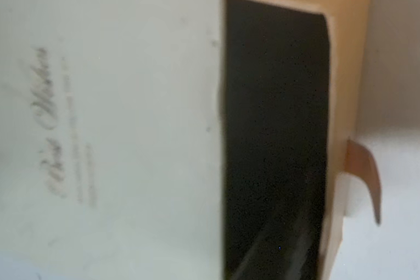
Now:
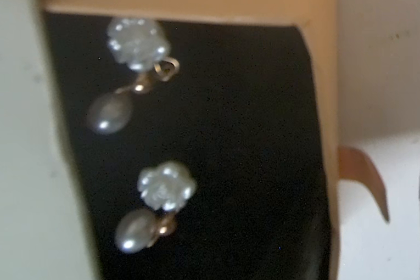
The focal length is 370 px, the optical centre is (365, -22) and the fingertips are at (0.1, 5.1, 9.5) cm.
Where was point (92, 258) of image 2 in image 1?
[222, 210]
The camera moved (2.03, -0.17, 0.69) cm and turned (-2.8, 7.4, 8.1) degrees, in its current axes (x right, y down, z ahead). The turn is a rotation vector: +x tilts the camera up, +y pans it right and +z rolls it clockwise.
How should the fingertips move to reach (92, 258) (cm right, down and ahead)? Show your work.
Match in image 1: (222, 210)
Lens distortion: small
With the camera's turn undone = (222, 210) rotated by (2.8, -7.4, -8.1) degrees = (204, 219)
Shift in x = 204 - 92 = 112 px
Pixels from centre = 204 - 365 = -161 px
Depth = (focal length × move right - pixels from centre × move ahead) / shift = (370 × 2.03 - (-161) × 0.69) / 112 = (751.1 - (-111.09)) / 112 = 862.19 / 112 = 7.7 cm
Right of the camera ≈ -5.7 cm
Down from the camera ≈ 5.5 cm
From the fingertips = (right, down, depth) - fingertips = (-5.7, 5.5, 7.7) - (0.1, 5.1, 9.5) = (-5.8, 0.4, -1.8) cm
Between the fingers? no
